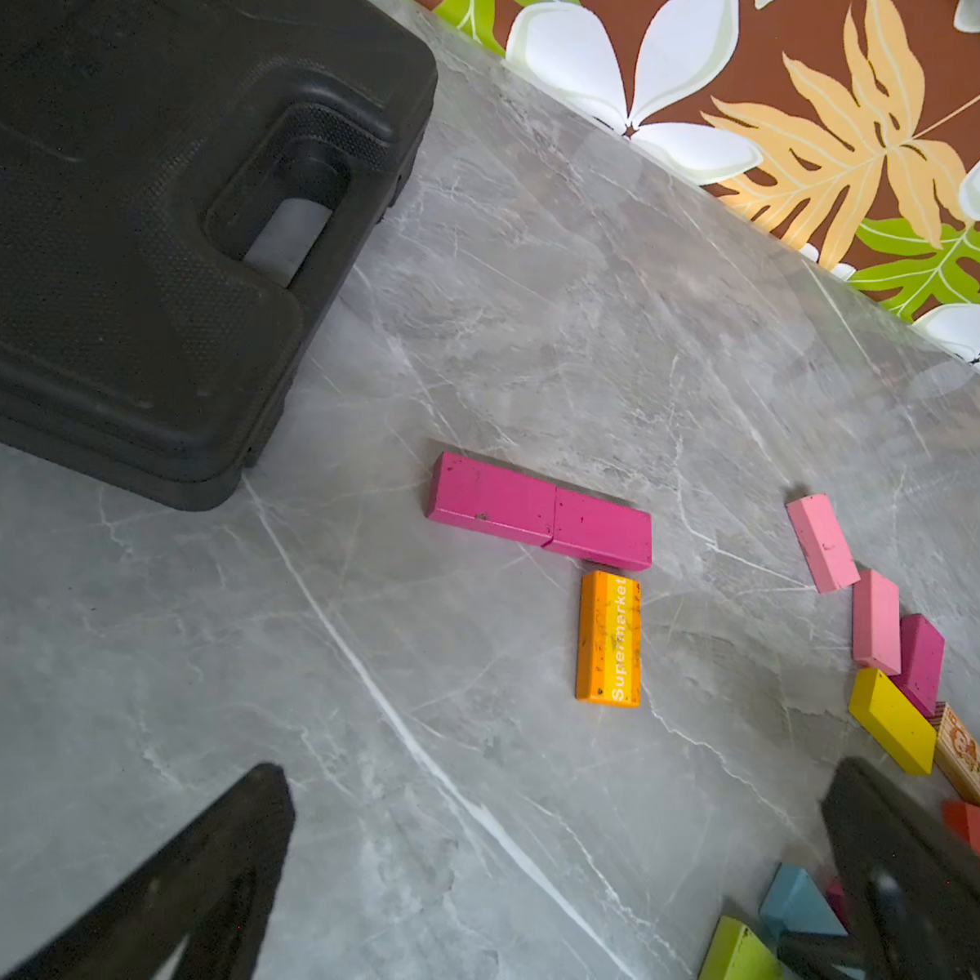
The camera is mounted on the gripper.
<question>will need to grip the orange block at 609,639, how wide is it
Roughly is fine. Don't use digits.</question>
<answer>thirty-two millimetres</answer>
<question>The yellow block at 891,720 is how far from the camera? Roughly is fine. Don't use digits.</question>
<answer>three hundred forty-two millimetres</answer>
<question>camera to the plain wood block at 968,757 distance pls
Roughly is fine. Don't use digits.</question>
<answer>three hundred sixty-six millimetres</answer>
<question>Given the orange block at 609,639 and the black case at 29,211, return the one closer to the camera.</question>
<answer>the black case</answer>
